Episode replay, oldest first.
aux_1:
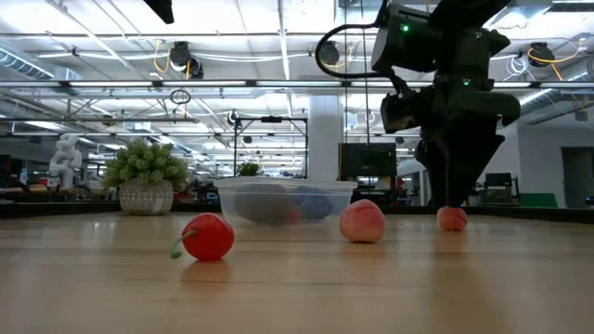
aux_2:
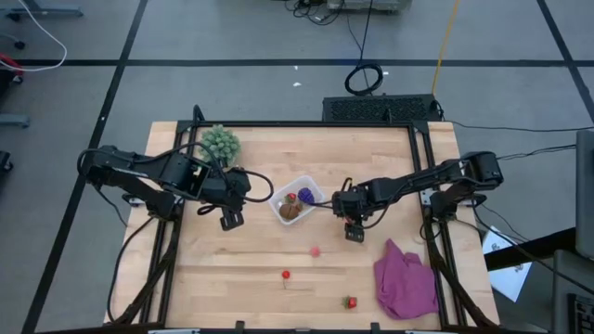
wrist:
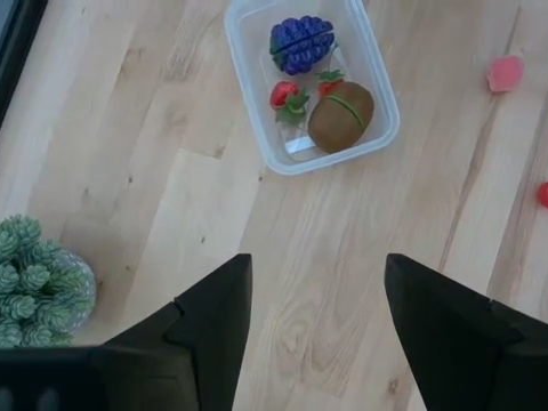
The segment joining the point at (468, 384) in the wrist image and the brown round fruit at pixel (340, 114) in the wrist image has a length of 0.277 m.
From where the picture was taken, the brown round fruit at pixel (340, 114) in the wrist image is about 0.317 m away.
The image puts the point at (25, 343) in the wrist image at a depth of 0.278 m.
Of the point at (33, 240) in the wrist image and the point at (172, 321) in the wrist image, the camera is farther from the point at (33, 240) in the wrist image.
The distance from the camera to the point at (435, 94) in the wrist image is 0.356 m.
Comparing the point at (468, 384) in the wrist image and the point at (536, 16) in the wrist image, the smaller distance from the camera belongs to the point at (468, 384) in the wrist image.
